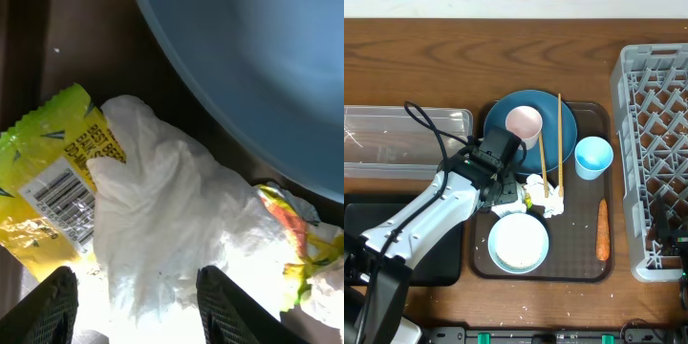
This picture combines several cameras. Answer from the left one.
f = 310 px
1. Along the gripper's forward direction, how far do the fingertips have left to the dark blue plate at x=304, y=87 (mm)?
Approximately 55 mm.
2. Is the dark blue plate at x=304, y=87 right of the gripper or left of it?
Right, I think.
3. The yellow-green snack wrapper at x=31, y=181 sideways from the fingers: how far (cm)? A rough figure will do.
Something like 3 cm to the left.
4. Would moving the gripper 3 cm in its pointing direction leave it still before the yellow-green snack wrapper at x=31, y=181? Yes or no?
No.
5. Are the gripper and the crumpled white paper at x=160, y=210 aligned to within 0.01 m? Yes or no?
No.
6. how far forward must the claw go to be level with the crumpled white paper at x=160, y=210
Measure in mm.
8 mm along the approach axis.
